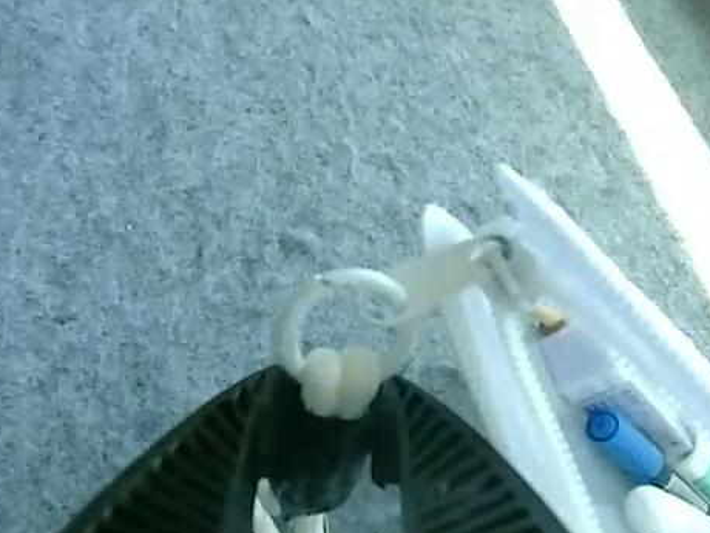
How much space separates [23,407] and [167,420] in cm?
3.8

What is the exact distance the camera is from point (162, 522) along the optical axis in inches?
3.50

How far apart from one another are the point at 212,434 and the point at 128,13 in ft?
0.667

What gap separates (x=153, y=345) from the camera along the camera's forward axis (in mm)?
211

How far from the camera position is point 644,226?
309 mm

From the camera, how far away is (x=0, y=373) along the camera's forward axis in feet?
0.636

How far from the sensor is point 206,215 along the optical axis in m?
0.235

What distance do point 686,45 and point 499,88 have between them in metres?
0.142

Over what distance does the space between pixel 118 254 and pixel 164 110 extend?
0.193 ft

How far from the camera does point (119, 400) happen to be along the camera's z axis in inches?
7.93

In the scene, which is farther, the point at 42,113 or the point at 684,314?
the point at 684,314

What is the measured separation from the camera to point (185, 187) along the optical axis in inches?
9.35

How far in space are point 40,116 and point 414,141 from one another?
0.137m

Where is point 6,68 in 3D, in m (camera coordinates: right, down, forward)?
(-0.115, -0.066, 0.233)

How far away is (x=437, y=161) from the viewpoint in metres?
0.282

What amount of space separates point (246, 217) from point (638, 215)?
0.588ft

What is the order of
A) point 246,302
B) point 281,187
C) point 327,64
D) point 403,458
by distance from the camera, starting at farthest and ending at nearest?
point 327,64, point 281,187, point 246,302, point 403,458

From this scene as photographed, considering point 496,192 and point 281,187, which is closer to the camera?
point 281,187

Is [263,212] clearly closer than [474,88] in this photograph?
Yes

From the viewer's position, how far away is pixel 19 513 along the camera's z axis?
18.1cm

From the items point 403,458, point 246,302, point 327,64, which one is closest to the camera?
point 403,458

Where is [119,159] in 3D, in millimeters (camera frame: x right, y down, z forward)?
(-78, -36, 233)

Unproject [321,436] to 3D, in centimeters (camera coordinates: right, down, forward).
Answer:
(-0.6, 2.9, 11.9)
